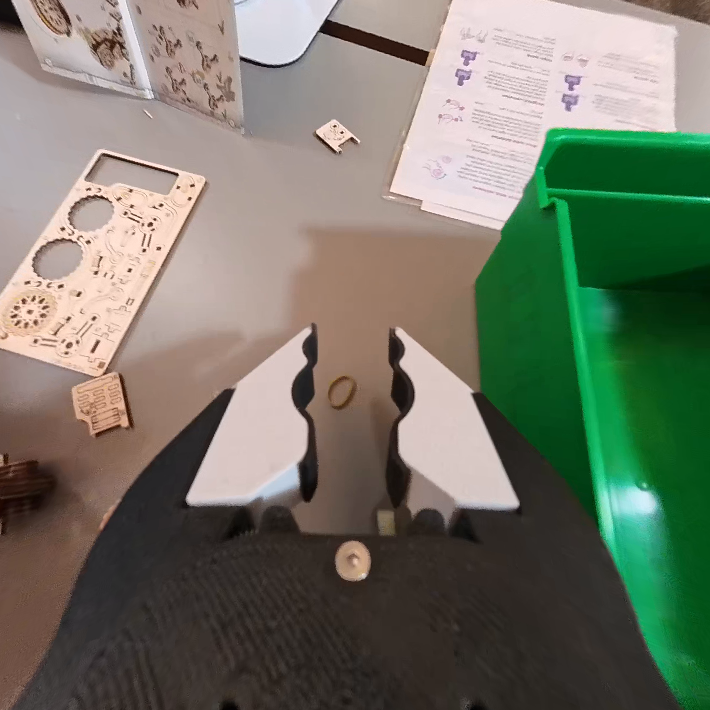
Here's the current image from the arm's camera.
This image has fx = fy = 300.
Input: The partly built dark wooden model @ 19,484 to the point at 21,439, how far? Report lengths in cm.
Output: 4.1
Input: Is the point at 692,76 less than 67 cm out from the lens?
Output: Yes.
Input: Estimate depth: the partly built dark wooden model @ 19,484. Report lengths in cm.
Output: 15.4
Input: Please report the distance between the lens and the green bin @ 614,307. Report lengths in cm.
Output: 21.3
